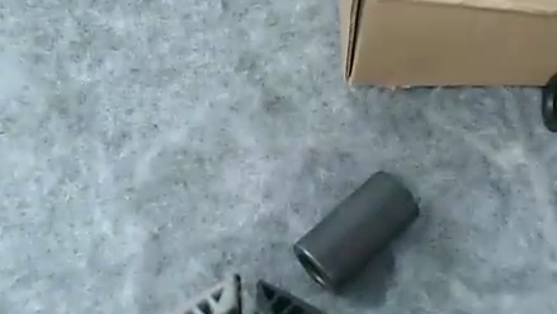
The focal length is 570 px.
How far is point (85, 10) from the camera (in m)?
0.206
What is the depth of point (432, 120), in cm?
18.2
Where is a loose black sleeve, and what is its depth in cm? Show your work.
Position in the image: (357, 230)
Edge pixels: (335, 206), (378, 253)
Span in the image = √((378 - 335)² + (253 - 206)²) = 64 px
True span ≈ 1.7 cm
Distance from the camera = focal length × true span / span in the image = 570 × 1.7 / 64 = 15.1 cm
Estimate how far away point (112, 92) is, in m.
0.192
